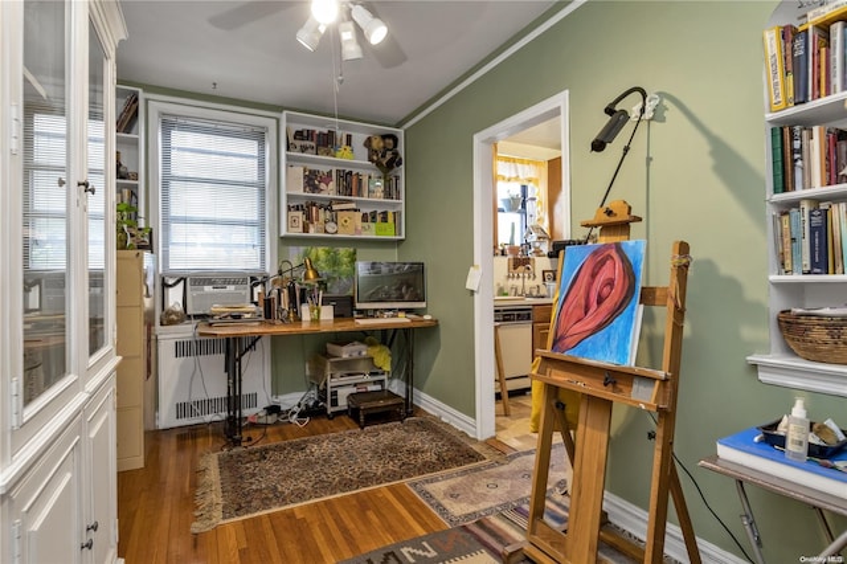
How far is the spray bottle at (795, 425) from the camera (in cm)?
119.8
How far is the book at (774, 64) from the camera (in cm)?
148.0
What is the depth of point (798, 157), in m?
1.49
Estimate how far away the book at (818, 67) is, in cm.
141.0
